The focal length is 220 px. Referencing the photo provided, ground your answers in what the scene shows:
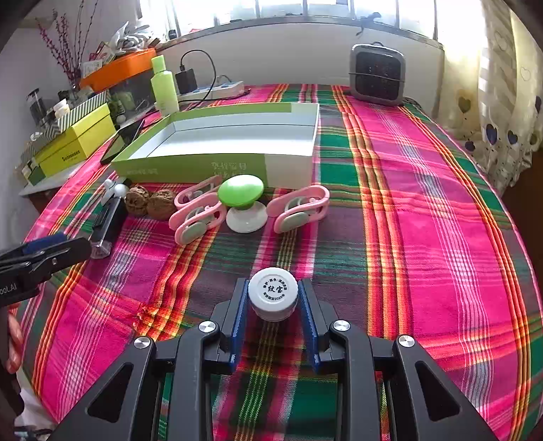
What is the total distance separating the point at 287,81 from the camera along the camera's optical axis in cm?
57.4

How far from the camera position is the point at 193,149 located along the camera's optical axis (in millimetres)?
268

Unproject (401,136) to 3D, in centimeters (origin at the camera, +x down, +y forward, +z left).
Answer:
(-12.7, 26.2, -19.1)

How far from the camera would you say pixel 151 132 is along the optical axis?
0.274 m

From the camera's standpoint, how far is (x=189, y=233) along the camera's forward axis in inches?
6.03

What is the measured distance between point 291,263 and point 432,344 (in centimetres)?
10.8

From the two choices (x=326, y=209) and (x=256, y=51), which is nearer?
(x=326, y=209)

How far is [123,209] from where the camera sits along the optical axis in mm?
188

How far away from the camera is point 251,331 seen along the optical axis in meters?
0.111

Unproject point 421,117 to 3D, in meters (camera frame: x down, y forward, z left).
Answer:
(-0.221, 0.337, -0.314)

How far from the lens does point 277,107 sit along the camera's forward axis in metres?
0.270

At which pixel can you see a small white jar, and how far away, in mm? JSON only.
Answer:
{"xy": [272, 292], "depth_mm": 108}

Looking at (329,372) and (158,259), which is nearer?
(329,372)

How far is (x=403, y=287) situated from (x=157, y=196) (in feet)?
0.664

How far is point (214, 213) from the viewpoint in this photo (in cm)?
16.7

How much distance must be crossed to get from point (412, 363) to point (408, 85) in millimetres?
754

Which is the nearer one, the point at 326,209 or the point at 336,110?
the point at 326,209

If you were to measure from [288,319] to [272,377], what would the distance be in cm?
3.5
